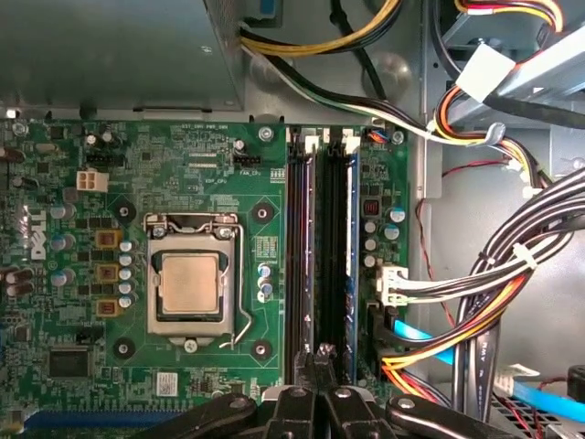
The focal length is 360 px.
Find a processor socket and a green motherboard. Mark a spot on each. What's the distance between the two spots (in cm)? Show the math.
Processor socket: pixel (190, 284), depth ≈ 19.3 cm
Green motherboard: pixel (92, 230), depth ≈ 19.7 cm
Offset across the image ≈ 6.2 cm
Depth offset = 19.7 - 19.3 = 0.4 cm
Total distance = √(offset across the image² + depth offset²) = √(6.2² + 0.4²) = 6.2 cm
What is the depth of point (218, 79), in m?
0.160
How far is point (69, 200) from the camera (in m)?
0.191
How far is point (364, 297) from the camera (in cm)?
19.8
